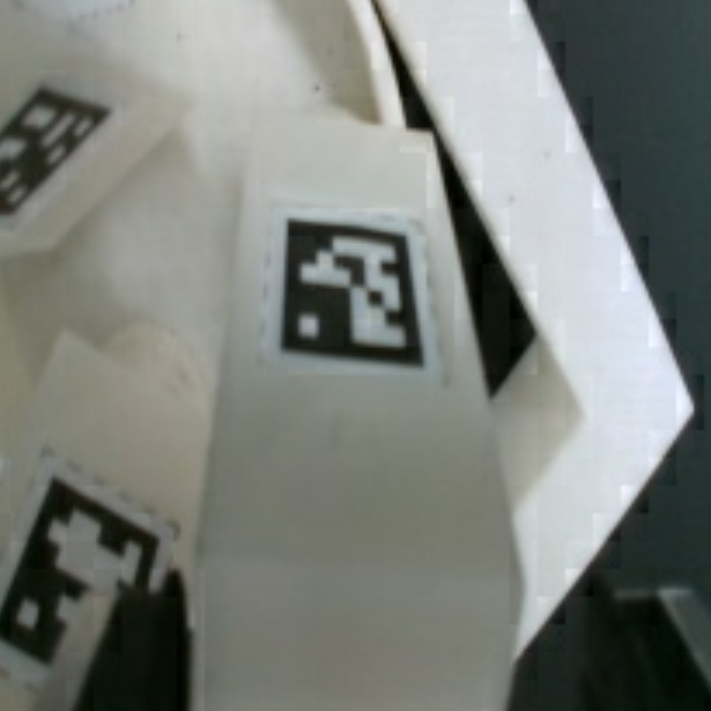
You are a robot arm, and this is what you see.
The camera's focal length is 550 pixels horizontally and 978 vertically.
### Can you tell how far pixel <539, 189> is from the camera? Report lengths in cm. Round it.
around 12 cm

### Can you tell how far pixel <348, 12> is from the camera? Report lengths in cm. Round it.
around 11 cm

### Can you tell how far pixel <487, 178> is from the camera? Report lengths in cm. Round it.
around 11 cm

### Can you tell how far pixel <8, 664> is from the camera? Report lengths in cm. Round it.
around 9 cm

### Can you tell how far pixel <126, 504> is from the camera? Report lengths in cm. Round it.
around 11 cm

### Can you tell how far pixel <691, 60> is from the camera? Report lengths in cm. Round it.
around 14 cm

